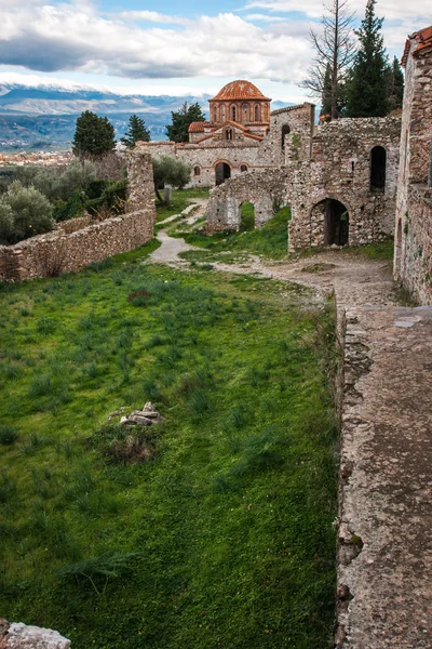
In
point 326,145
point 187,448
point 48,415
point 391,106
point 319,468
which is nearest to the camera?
point 319,468

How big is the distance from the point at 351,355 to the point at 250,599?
96.7 inches

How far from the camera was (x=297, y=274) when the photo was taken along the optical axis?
722 inches

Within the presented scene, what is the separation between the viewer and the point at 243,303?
14688 millimetres

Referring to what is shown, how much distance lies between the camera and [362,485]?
3.70 metres

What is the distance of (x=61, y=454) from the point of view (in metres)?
7.59

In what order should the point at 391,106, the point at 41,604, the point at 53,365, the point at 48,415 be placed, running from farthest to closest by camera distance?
the point at 391,106 → the point at 53,365 → the point at 48,415 → the point at 41,604

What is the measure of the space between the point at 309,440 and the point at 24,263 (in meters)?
14.1

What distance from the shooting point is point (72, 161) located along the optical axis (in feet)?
142

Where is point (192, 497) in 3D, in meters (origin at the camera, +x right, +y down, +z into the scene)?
(-0.27, 1.97, 6.42)

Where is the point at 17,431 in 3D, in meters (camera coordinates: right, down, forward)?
(-2.94, 1.58, 8.32)

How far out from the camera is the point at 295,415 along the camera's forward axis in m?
7.68

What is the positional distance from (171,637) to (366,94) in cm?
3347

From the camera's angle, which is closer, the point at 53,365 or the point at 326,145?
the point at 53,365

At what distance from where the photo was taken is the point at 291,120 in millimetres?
37375

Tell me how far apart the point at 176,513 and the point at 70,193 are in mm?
38152

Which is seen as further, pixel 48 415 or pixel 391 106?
pixel 391 106

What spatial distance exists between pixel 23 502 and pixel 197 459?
215cm

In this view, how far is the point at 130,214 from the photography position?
25.5 metres

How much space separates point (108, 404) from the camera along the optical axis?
29.9 ft

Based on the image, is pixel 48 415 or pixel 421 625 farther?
pixel 48 415

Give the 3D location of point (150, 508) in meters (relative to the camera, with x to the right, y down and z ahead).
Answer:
(-0.73, 2.07, 6.29)

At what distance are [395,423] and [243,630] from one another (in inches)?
81.7
